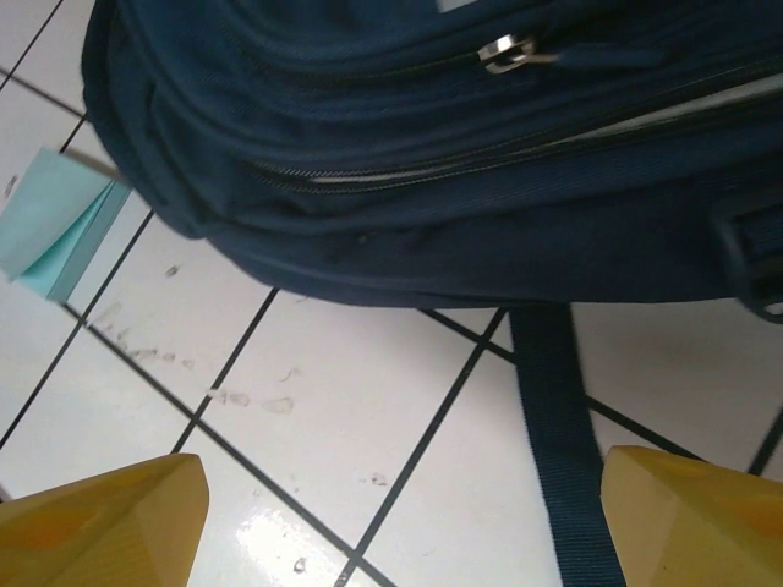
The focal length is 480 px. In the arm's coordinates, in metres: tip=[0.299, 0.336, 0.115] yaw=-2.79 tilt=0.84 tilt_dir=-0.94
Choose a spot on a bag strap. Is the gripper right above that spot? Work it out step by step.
Bag strap: at (563, 453)
Spot straight below the gripper: (479, 469)
Offset right in the picture ≈ 0.031 m
Offset up in the picture ≈ 0.006 m
Picture right, in the arm's axes = (cos(yaw), sin(yaw)) = (cos(-2.79), sin(-2.79)) = (-0.939, -0.344)
Picture up, in the arm's axes = (-sin(yaw), cos(yaw)) = (0.344, -0.939)
Move = offset right * picture right + offset up * picture up = 0.031 * (-0.939, -0.344) + 0.006 * (0.344, -0.939) = (-0.027, -0.016) m
New position = tip + move = (0.299, 0.336) + (-0.027, -0.016) = (0.272, 0.320) m
Length of the move = sqrt((-0.027)^2 + (-0.016)^2) = 0.031 m
Lined up (within 0.02 m)? 0.031 >= 0.02, so no
